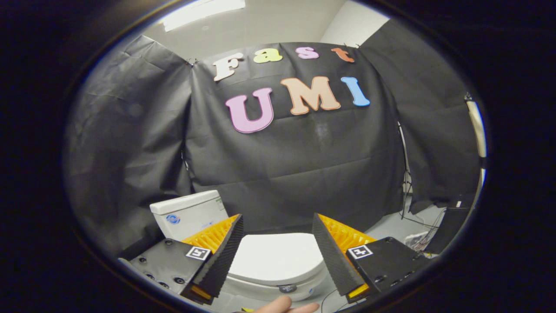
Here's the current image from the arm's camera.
What depth would a depth sensor at the camera report for the tank at [187, 213]? (in mm)
Answer: Estimated at 411 mm.
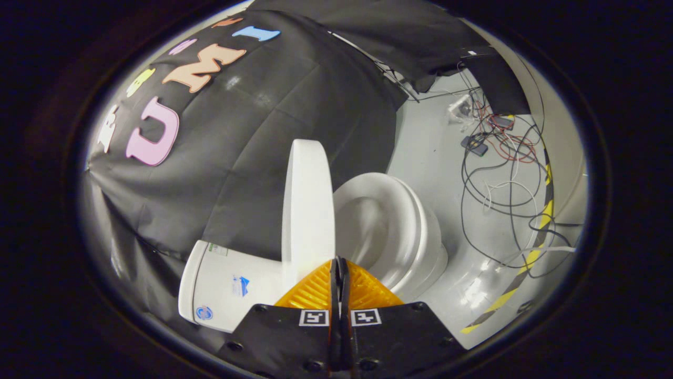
What depth would a depth sensor at the camera report for the grey floor at [431, 148]? (in mm)
Answer: Estimated at 723 mm.
